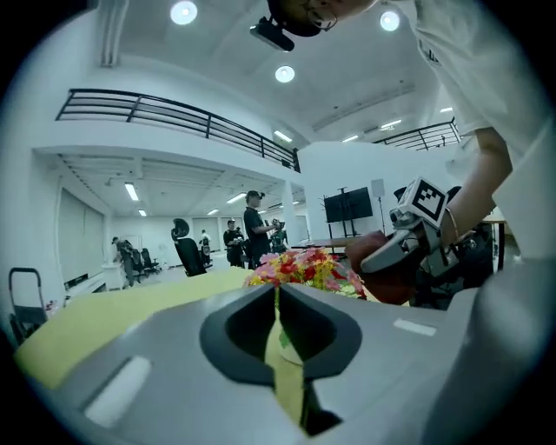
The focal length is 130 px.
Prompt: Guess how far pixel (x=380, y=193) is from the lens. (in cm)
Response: Roughly 250.0 centimeters

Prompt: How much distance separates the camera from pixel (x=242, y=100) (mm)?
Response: Roughly 3110 millimeters

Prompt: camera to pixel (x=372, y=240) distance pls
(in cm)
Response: Roughly 21.8 centimeters

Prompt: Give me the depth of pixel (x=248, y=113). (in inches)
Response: Roughly 132.7 inches

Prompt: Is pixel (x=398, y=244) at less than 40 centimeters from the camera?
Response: Yep

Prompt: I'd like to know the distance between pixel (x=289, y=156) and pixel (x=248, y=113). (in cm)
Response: Roughly 200.8 centimeters

